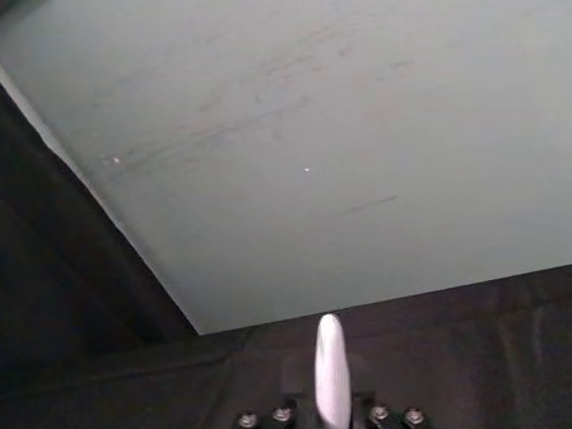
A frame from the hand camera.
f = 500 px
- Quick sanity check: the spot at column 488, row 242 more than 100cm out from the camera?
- No
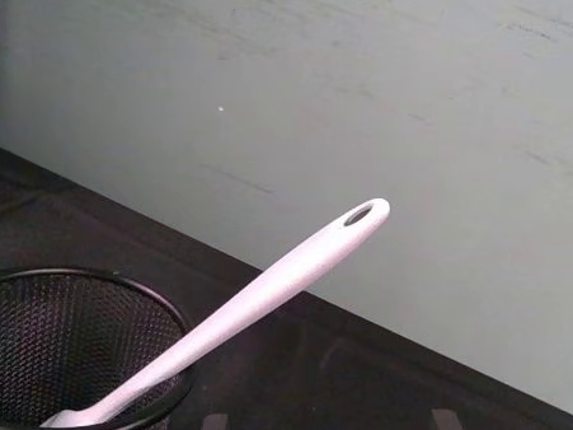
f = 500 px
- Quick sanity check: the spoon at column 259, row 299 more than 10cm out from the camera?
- Yes
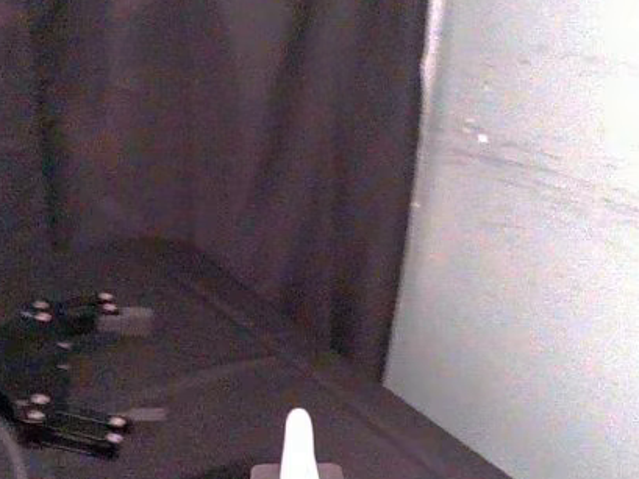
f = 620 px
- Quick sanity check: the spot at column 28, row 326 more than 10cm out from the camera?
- Yes
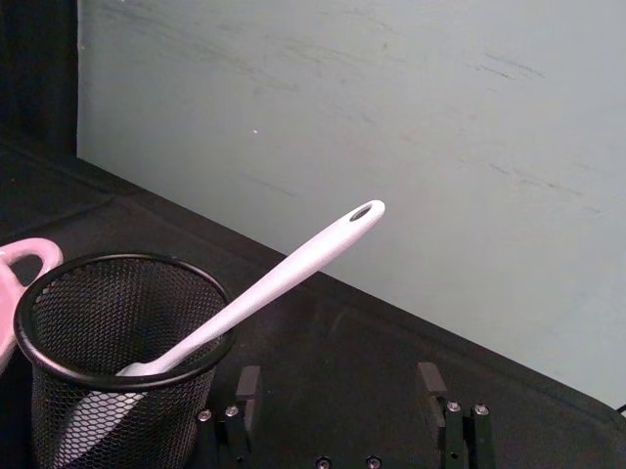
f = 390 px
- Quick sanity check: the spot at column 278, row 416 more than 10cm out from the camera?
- Yes
